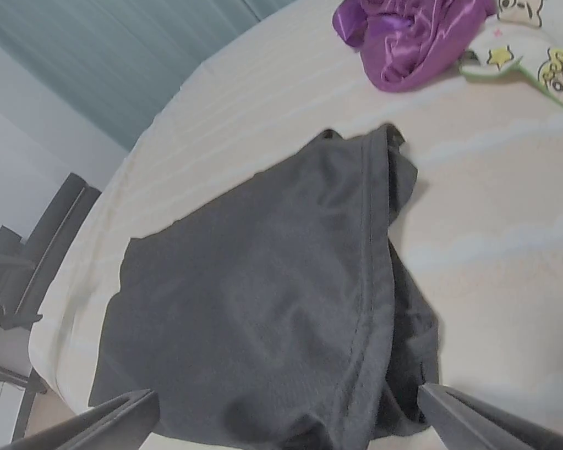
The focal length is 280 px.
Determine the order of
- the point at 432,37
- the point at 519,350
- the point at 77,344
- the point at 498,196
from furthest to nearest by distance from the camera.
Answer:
the point at 77,344
the point at 432,37
the point at 498,196
the point at 519,350

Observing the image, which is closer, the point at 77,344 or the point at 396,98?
the point at 396,98

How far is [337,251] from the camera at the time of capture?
0.505 feet

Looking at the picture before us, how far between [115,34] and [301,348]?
84.26 inches

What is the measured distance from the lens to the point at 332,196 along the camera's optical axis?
0.176 metres

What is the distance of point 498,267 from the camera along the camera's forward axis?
0.117 m

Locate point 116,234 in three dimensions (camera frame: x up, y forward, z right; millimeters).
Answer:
(-14, 494, -311)

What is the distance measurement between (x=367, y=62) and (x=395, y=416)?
308 mm

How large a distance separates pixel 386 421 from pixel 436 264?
0.082 meters

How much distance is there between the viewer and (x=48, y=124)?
5.891 ft

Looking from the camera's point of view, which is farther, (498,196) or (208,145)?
(208,145)

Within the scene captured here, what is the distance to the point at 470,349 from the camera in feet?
0.341

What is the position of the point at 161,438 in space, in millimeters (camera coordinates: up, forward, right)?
(-155, 166, -89)

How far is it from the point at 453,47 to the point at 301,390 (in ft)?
0.856

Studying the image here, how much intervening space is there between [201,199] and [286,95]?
0.615 ft

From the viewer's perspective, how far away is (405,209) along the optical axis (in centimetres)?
16.9

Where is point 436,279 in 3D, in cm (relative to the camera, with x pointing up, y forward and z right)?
(-2.7, 13.3, 8.0)

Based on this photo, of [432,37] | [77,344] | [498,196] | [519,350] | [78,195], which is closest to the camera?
[519,350]

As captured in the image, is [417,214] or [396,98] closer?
[417,214]

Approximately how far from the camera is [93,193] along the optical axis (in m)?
2.031

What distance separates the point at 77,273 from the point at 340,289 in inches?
24.69

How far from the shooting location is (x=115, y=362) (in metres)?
0.227

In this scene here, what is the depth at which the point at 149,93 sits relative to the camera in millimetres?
1843
